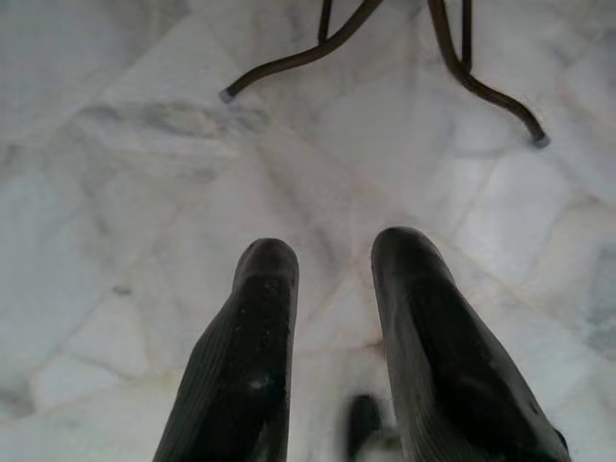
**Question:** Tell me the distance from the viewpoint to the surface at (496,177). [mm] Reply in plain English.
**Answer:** 742mm or so.

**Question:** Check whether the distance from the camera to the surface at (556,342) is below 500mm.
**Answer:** no

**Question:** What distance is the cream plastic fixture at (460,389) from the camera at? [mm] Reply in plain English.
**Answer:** I can't see the cream plastic fixture here.

